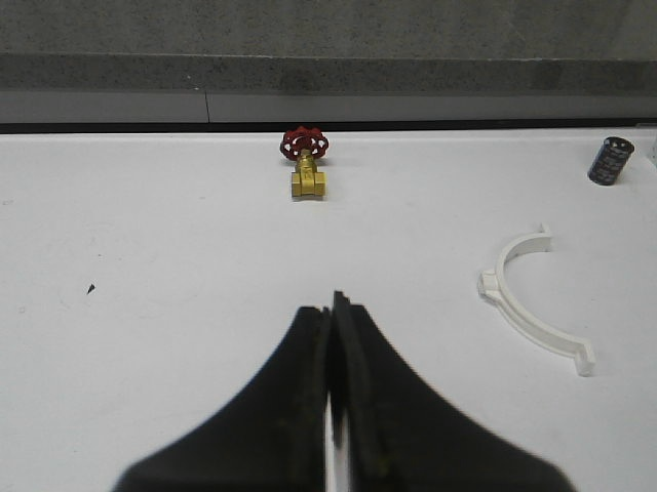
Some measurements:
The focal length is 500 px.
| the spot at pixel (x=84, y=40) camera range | 0.53m. |
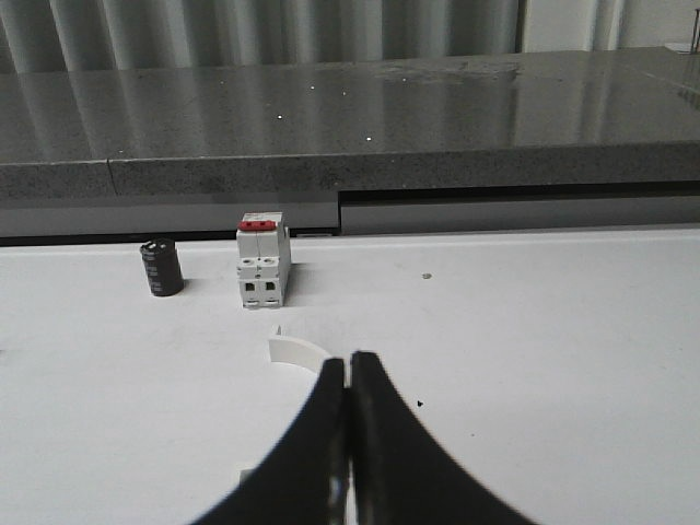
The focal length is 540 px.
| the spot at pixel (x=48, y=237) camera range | 0.61m. |
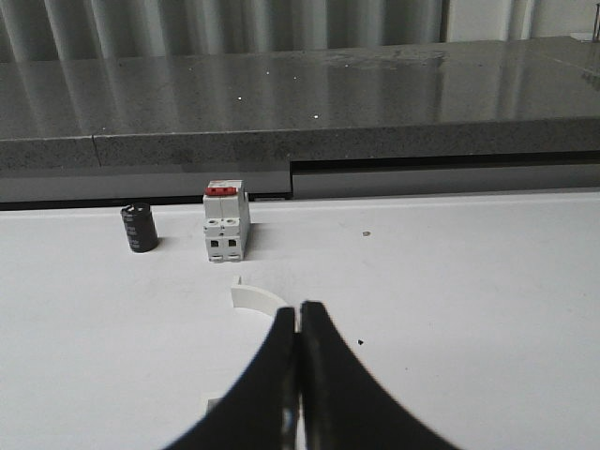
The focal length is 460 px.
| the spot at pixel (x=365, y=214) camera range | 0.55m. |
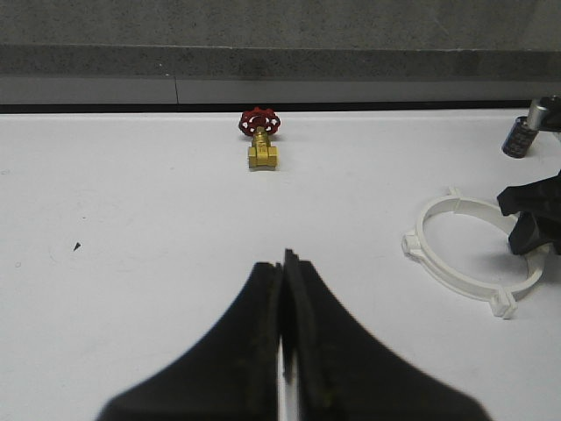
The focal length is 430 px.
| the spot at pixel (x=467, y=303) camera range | 0.40m. |
